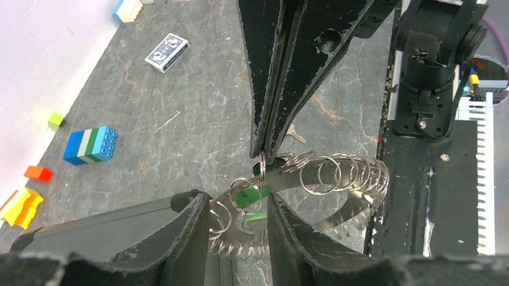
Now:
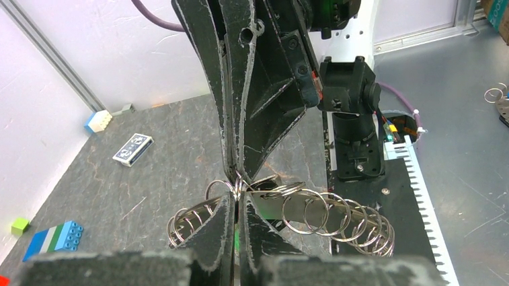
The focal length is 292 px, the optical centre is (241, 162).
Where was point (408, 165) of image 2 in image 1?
[480, 130]
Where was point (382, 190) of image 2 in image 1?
[441, 155]
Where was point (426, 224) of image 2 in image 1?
[480, 202]
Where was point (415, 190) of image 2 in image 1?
[480, 162]
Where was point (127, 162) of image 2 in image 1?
[161, 68]
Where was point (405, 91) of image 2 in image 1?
[508, 30]
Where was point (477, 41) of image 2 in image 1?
out of view
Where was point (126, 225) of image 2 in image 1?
[159, 139]
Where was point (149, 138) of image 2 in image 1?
[185, 42]
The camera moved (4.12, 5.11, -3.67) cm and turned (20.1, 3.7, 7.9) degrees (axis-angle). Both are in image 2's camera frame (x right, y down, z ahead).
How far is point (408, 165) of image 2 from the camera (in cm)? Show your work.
In image 1: (480, 130)
Lens distortion: small
Corrected for the turn = (480, 130) rotated by (-20.1, -3.7, -7.9) degrees = (452, 202)
Disparity in x = 452 - 408 = 44 px
Pixels from centre = 452 - 241 = 211 px
Depth = (focal length * move right - pixels from centre * move ahead) / disparity = (292 * 4.12 - 211 * (-3.67)) / 44 = (1203.04 - (-774.37)) / 44 = 1977.41 / 44 = 44.9 cm
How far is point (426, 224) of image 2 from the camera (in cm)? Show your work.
In image 1: (480, 202)
Lens distortion: small
Corrected for the turn = (480, 202) rotated by (-20.1, -3.7, -7.9) degrees = (481, 275)
Disparity in x = 481 - 426 = 55 px
Pixels from centre = 481 - 241 = 240 px
Depth = (focal length * move right - pixels from centre * move ahead) / disparity = (292 * 4.12 - 240 * (-3.67)) / 55 = (1203.04 - (-880.8)) / 55 = 2083.84 / 55 = 37.9 cm
